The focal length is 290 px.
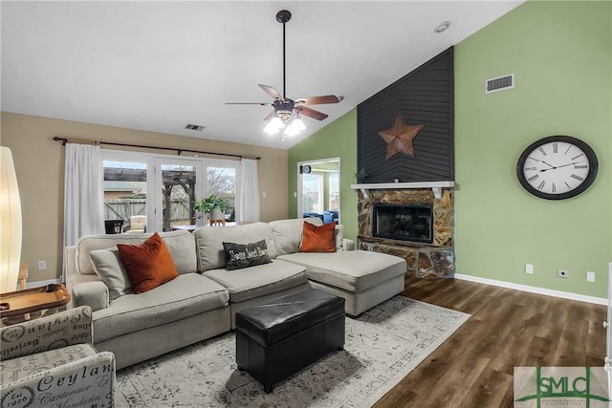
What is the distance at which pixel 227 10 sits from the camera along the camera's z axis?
301 centimetres

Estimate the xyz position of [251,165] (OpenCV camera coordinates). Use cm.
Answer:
(-119, -84, 645)

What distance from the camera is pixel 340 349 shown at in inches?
96.7

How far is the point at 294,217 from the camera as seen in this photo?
7.14m

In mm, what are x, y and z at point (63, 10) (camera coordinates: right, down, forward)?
(-2227, -1783, 2688)

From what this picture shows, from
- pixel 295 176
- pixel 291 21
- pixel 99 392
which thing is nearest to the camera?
pixel 99 392

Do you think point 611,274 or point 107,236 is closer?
point 611,274

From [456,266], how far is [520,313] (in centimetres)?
138

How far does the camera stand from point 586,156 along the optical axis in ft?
11.2

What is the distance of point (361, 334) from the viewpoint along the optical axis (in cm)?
275

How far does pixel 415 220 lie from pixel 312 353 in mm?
3518

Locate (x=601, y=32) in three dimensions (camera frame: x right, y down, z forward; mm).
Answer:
(3370, -1960, 3332)

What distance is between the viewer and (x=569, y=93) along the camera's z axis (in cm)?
354

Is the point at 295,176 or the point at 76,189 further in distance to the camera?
the point at 295,176

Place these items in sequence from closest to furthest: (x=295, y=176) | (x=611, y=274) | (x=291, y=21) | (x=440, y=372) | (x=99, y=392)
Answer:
(x=99, y=392), (x=611, y=274), (x=440, y=372), (x=291, y=21), (x=295, y=176)

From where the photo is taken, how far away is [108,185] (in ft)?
15.7

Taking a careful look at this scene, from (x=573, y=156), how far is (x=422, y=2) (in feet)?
8.41

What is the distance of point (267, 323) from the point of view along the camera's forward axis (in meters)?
1.99

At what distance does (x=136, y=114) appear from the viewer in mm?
4551

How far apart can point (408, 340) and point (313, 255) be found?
1.60m

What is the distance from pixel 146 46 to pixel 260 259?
8.94 feet

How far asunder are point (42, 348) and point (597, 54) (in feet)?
18.6

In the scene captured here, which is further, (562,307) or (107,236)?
(562,307)
